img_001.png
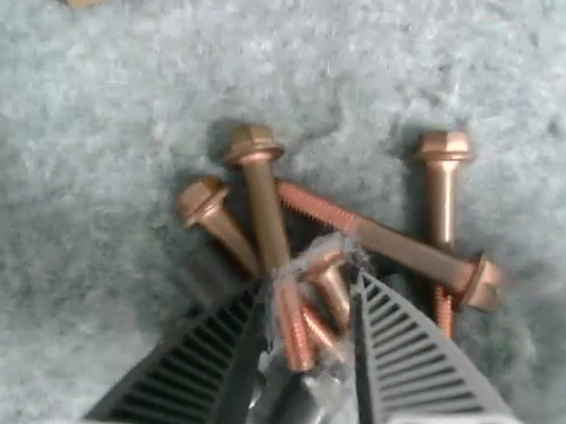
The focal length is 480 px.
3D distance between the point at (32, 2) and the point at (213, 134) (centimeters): 7.5
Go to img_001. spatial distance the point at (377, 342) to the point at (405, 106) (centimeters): 9.1
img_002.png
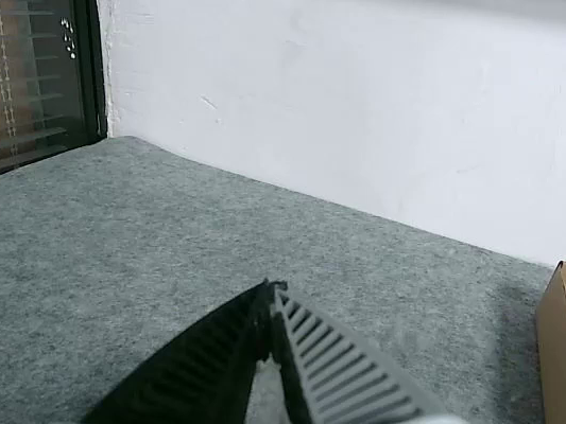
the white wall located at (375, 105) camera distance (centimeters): 45.4
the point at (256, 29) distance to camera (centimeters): 47.5
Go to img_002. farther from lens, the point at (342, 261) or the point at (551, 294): point at (342, 261)
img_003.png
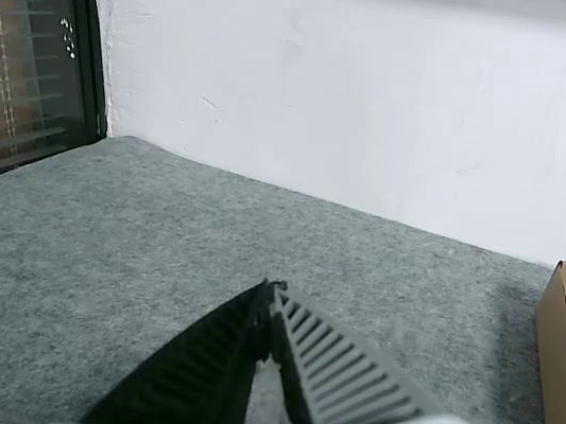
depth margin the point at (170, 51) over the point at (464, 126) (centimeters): 9.8
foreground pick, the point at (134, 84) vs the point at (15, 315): point at (15, 315)
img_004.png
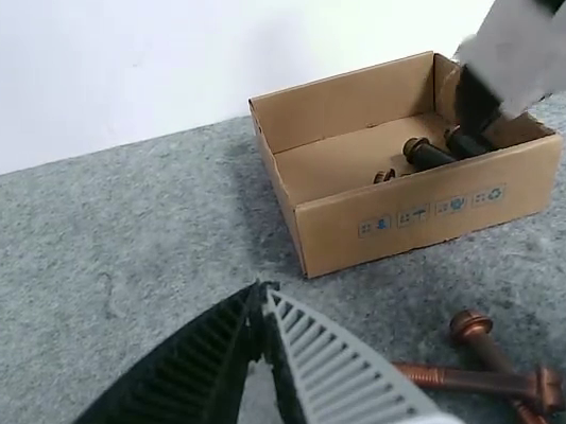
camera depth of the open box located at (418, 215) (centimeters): 26.1
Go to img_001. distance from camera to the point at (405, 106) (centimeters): 16.1
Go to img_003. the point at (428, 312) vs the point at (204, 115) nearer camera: point at (428, 312)
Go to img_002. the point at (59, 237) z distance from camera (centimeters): 41.0
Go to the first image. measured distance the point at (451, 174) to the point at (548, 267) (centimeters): 4.5
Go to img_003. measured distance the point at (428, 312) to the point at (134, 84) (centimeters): 41.2
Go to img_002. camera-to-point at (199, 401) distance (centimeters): 9.1
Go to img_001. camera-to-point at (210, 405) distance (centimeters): 8.9
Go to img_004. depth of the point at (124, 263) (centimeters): 31.8
